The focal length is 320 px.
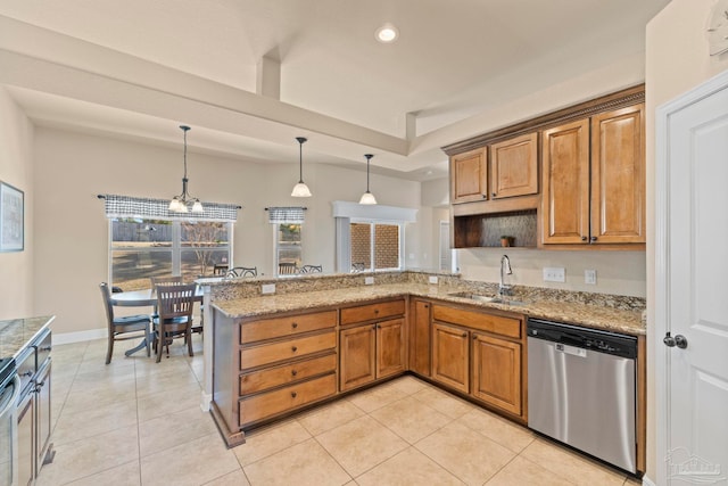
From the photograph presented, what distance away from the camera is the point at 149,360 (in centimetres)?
386

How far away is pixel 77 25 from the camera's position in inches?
86.0

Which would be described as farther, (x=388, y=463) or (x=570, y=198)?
(x=570, y=198)

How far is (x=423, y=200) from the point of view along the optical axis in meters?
7.80

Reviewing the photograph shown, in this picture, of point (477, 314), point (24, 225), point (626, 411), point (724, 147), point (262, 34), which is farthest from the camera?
point (24, 225)

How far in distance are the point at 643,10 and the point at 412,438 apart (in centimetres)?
319

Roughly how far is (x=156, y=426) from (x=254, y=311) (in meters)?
1.23

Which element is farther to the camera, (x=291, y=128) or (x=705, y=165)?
(x=291, y=128)

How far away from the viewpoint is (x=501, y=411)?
2.54 meters

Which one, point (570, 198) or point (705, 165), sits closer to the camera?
point (705, 165)

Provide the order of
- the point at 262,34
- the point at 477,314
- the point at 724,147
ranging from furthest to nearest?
the point at 477,314
the point at 262,34
the point at 724,147

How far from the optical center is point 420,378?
3.26 m

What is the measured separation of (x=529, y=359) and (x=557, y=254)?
3.33ft

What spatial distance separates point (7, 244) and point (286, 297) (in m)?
2.83

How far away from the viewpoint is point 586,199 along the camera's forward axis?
7.70ft

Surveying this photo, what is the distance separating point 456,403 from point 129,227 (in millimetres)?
5281

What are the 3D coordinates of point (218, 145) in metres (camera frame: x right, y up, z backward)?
(-2.25, 1.52, -4.91)

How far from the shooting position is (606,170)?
2.24m

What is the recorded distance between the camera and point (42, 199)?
4.32m

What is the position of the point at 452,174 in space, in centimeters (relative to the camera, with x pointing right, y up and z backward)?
(94, 72, -336)

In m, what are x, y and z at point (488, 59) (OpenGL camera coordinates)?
(0.99, 1.46, -2.52)

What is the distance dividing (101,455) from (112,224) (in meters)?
3.83

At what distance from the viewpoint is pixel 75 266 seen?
4.57m
